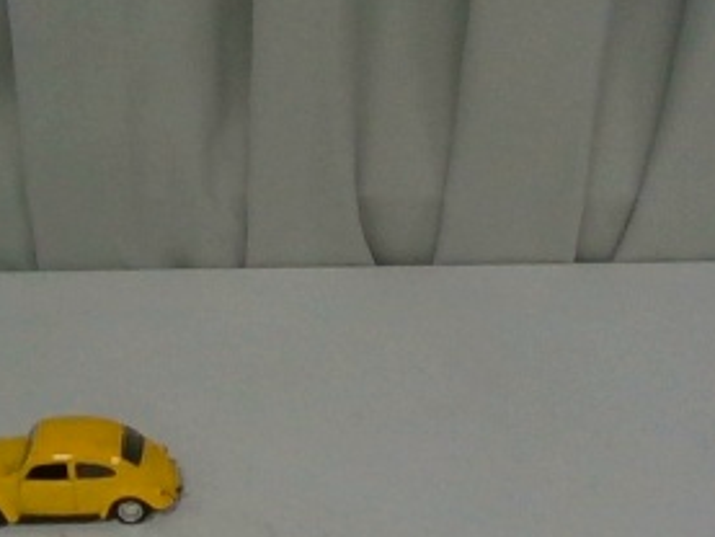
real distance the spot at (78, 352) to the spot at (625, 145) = 35 centimetres
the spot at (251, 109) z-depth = 59 centimetres
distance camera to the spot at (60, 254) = 63 centimetres
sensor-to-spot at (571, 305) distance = 66 centimetres
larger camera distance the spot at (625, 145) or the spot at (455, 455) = the spot at (625, 145)
